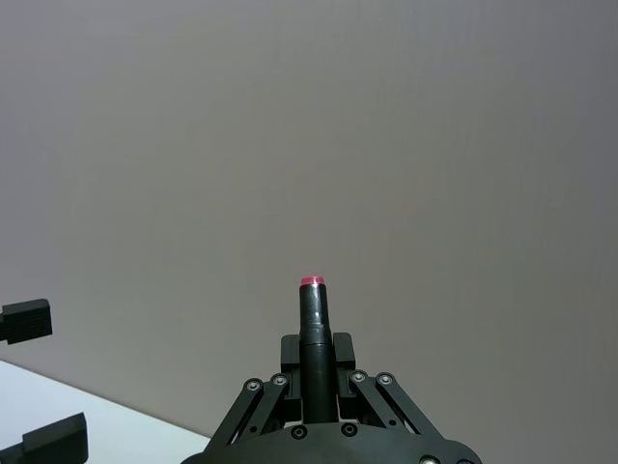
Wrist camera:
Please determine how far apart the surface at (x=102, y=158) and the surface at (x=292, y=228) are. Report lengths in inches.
Somewhere around 8 inches.

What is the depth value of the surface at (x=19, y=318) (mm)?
The camera is 181 millimetres from the surface at (x=19, y=318).

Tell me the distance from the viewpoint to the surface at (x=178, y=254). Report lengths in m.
0.35 metres, roughly.

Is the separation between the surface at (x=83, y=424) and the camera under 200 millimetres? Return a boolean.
true

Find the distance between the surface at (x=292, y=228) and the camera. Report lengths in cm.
It's roughly 32 centimetres from the lens.

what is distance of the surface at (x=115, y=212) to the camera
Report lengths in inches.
15 inches, roughly.

